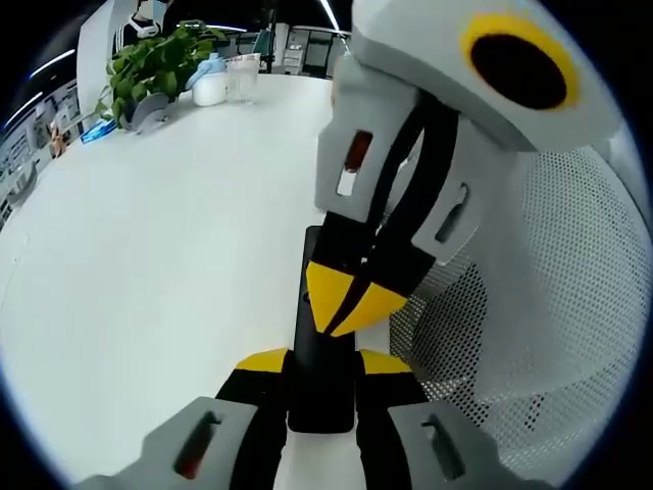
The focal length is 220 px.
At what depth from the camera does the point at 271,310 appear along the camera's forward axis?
14.0 cm

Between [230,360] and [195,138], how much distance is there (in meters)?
0.35

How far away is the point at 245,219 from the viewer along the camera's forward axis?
18.6 centimetres

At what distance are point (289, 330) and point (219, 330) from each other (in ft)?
0.15

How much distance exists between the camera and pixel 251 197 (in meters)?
0.21

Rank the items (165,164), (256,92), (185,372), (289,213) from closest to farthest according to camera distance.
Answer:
(185,372), (289,213), (165,164), (256,92)

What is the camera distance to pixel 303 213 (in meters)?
0.20

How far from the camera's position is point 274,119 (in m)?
0.37

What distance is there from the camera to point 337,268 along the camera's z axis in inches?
3.23

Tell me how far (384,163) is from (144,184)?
28.8cm

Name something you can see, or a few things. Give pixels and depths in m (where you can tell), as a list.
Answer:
- white round pot (209, 90): 0.375 m
- clear plastic cup (242, 77)
- green leafy plant (152, 64)
- white tabletop (173, 245): 0.154 m

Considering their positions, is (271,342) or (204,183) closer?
(271,342)

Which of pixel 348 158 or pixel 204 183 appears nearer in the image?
pixel 348 158

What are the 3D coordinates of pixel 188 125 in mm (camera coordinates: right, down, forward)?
(-280, -264, 322)

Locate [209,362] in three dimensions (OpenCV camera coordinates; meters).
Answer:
(-0.071, 0.068, 0.108)

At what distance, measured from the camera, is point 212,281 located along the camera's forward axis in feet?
0.47

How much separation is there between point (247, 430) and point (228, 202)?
19.6 centimetres

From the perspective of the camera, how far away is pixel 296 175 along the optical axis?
0.24 meters
